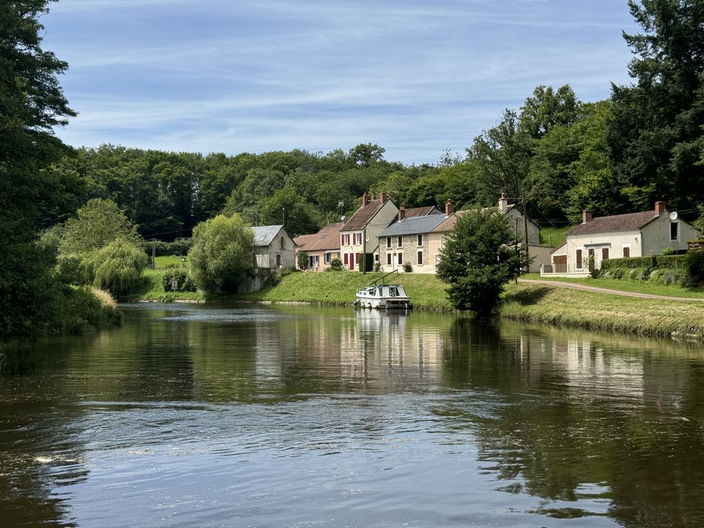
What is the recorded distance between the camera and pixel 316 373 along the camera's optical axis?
23.6m

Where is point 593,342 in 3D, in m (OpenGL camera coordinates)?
(10.65, -3.47, -32.81)

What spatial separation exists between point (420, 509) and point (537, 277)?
2083 inches

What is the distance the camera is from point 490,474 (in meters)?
11.9

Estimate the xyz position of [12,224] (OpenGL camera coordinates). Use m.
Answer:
(-11.66, 1.36, -25.58)

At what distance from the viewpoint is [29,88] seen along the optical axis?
116ft

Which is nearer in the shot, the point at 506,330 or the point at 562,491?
the point at 562,491

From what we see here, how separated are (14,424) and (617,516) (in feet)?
39.1

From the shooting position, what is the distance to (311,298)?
75.9m

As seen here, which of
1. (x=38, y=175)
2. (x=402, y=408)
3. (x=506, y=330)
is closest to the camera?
(x=402, y=408)

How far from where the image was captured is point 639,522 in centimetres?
962

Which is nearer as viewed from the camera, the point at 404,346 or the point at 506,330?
the point at 404,346

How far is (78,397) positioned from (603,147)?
2723 inches

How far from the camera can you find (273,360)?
27.1 metres

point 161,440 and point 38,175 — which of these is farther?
point 38,175

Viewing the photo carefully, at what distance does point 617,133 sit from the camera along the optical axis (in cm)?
5381

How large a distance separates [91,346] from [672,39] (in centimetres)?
4111

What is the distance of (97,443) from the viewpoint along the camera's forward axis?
13.9 m

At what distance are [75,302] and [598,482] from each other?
34778 millimetres

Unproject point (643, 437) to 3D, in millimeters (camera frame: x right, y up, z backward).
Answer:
(5559, -3307, -14180)

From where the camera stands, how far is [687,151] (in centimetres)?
4684

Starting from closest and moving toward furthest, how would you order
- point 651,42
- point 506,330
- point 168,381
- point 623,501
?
point 623,501, point 168,381, point 506,330, point 651,42

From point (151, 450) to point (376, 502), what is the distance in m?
4.89
